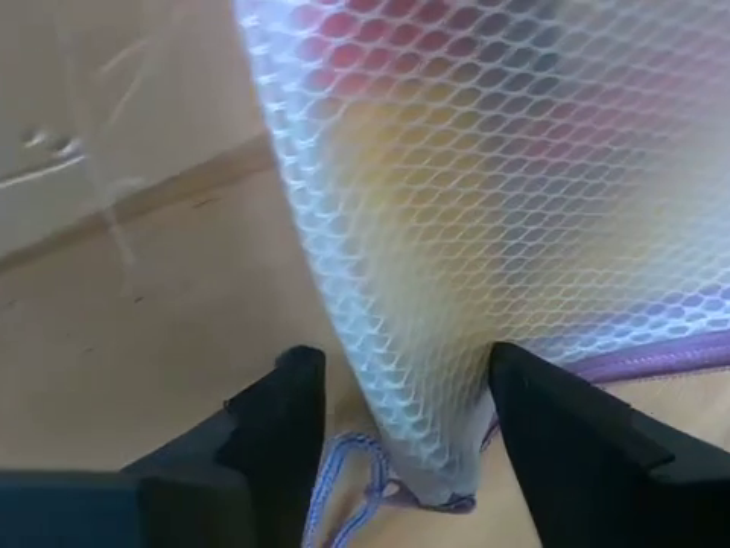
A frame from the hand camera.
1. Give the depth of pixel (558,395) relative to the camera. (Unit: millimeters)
77mm
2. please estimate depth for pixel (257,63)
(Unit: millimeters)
71mm
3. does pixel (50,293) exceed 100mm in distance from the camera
no
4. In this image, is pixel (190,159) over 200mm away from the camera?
no
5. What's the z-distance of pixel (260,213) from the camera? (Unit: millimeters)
85mm
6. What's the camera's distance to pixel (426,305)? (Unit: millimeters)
91mm
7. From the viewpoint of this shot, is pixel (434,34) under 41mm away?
no
